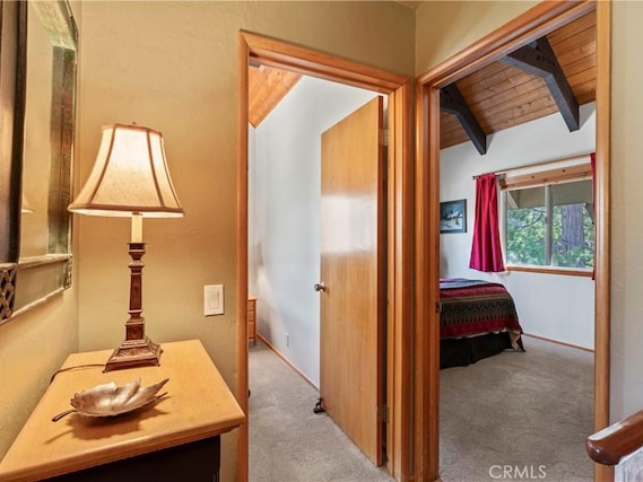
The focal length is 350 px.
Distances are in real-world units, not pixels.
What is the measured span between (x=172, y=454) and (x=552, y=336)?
15.9ft

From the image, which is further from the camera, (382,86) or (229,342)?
(382,86)

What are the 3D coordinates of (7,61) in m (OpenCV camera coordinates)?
(-0.50, -0.29, 0.58)

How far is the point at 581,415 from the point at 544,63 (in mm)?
3272

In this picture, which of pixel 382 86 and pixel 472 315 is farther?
pixel 472 315

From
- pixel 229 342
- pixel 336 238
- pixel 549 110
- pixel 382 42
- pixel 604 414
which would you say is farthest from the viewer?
pixel 549 110

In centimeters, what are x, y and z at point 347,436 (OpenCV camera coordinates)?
(17, 123, 221)

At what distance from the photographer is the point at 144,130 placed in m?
1.00

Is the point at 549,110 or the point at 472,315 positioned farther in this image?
the point at 549,110

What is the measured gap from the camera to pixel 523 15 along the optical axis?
4.21 ft

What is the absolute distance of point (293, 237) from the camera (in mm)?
3448

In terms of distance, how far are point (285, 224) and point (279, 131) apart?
41.0 inches

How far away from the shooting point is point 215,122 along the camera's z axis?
142 centimetres

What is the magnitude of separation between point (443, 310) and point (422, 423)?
1772mm

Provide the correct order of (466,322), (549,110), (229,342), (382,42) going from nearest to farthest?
1. (229,342)
2. (382,42)
3. (466,322)
4. (549,110)

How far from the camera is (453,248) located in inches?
227

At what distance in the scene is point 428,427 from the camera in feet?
5.90

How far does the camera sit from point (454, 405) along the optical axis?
8.64 feet

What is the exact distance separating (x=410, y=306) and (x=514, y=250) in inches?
151

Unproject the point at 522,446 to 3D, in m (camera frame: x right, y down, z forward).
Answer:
(1.23, 1.25, 2.09)

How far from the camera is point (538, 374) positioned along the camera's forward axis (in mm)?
3221

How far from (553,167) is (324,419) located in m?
4.02

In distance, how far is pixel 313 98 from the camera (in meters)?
3.02
